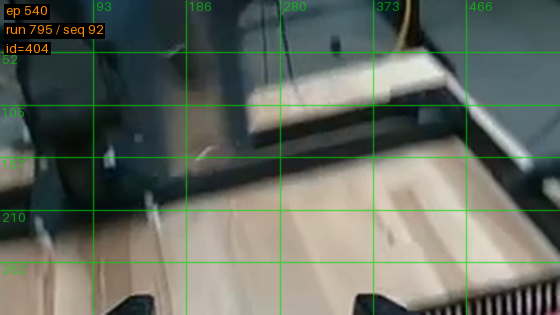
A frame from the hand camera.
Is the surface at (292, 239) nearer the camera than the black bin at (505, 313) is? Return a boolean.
False

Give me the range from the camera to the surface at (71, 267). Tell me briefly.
Around 61.0 cm.

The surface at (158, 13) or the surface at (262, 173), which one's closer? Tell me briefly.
That's the surface at (158, 13).

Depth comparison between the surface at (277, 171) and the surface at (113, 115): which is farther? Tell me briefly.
The surface at (277, 171), I'd say.

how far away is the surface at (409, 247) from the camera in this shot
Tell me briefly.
Roughly 58.8 cm.

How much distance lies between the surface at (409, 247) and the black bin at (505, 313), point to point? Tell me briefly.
12.7 cm

